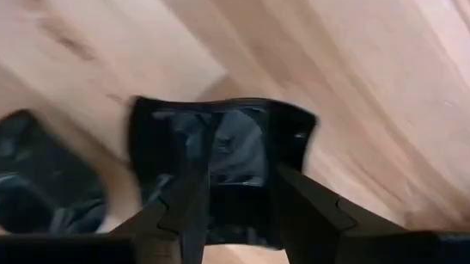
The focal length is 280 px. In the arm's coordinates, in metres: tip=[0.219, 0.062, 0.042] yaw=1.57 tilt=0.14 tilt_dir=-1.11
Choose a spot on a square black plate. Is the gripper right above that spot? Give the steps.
Square black plate: at (236, 155)
Where the gripper would land: (246, 128)
Offset right in the picture ~ -0.005 m
Offset up in the picture ~ -0.015 m
Picture right, in the arm's axes = (cos(yaw), sin(yaw)) = (cos(1.57), sin(1.57)) = (0.001, 1.000)
Picture up, in the arm's axes = (-sin(yaw), cos(yaw)) = (-1.000, 0.001)
Move = offset right * picture right + offset up * picture up = -0.005 * (0.001, 1.000) + (-0.015) * (-1.000, 0.001) = (0.015, -0.005) m
Goal = tip + move = (0.219, 0.062) + (0.015, -0.005) = (0.234, 0.057) m
Distance to move = sqrt(0.015**2 + (-0.005)**2) = 0.016 m
Lined up (within 0.02 m)? 0.016 < 0.02, so yes
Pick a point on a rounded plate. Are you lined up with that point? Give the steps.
Rounded plate: at (27, 183)
Where the gripper would land: (246, 128)
Offset right in the picture ~ -0.132 m
Offset up in the picture ~ -0.041 m
Picture right, in the arm's axes = (cos(yaw), sin(yaw)) = (cos(1.57), sin(1.57)) = (0.001, 1.000)
Picture up, in the arm's axes = (-sin(yaw), cos(yaw)) = (-1.000, 0.001)
Move = offset right * picture right + offset up * picture up = -0.132 * (0.001, 1.000) + (-0.041) * (-1.000, 0.001) = (0.041, -0.132) m
Goal = tip + move = (0.219, 0.062) + (0.041, -0.132) = (0.260, -0.070) m
Distance to move = sqrt(0.041**2 + (-0.132)**2) = 0.138 m
Lined up (within 0.02 m)? 0.138 >= 0.02, so no
